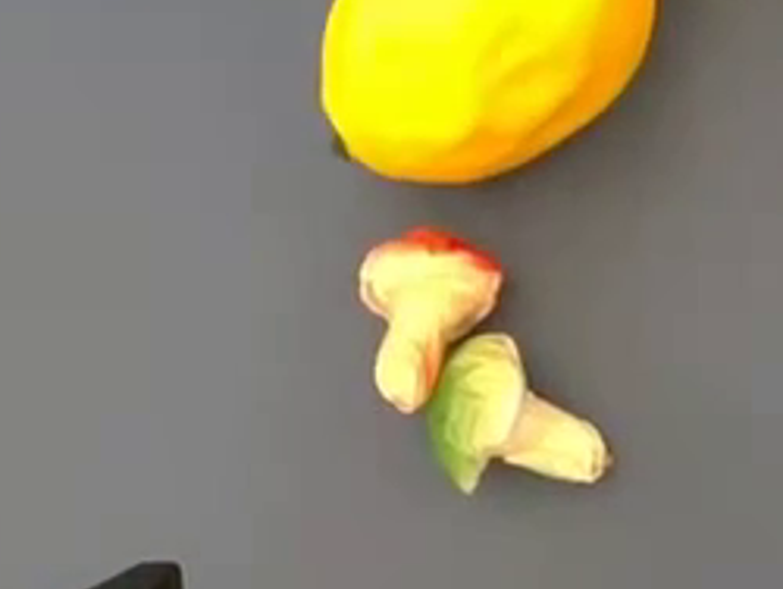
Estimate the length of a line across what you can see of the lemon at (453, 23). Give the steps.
Real size ≈ 6.1 cm
Endpoints: (327, 23), (656, 23)
Size in the image = 656 - 327 = 329 px
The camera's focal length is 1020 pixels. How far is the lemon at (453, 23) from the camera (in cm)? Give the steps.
Distance from the camera = focal length × real size / size in the image = 1020 × 6.1 / 329 = 18.9 cm
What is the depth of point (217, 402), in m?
0.242
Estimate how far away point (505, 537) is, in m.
0.213
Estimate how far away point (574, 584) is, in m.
0.207
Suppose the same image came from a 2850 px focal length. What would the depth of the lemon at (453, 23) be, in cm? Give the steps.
Distance from the camera = focal length × real size / size in the image = 2850 × 6.1 / 329 = 52.8 cm
